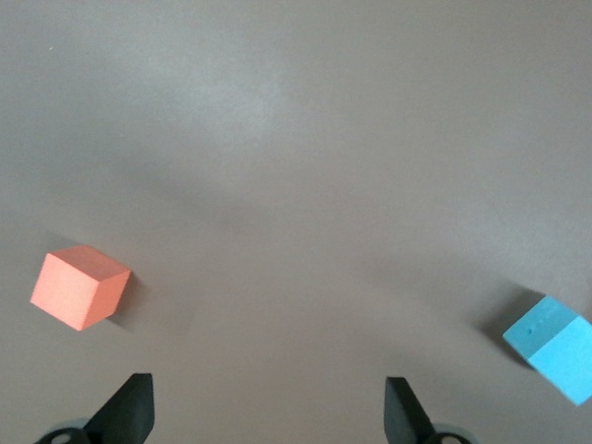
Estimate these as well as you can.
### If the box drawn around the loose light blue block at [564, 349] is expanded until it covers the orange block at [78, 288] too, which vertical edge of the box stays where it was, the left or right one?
right

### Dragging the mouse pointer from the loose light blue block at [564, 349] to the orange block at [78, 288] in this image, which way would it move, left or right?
left

